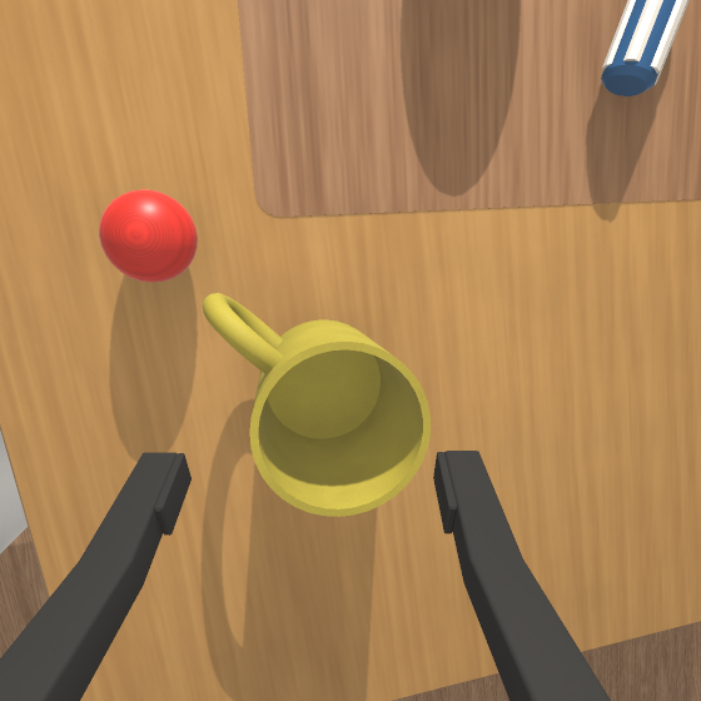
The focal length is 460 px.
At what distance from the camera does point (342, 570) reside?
10.50 inches

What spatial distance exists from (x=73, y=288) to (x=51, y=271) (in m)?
0.01

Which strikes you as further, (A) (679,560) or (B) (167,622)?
(A) (679,560)

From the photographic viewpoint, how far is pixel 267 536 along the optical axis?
0.26 meters

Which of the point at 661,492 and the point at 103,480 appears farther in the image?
the point at 661,492

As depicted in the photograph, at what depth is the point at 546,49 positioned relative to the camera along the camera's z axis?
0.773 feet

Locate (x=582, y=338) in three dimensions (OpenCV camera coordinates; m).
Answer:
(0.134, -0.007, 0.265)

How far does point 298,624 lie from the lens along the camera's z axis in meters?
0.27

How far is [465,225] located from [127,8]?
18.7 centimetres

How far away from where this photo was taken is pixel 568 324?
263 millimetres

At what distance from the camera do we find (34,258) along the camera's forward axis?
21.7cm

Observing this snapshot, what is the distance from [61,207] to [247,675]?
272 mm

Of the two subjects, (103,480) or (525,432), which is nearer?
(103,480)

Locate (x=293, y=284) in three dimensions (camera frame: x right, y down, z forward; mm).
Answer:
(-29, -34, 236)

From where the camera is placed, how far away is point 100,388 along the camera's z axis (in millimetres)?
231

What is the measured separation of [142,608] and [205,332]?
15.7 centimetres

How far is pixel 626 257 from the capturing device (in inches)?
10.28
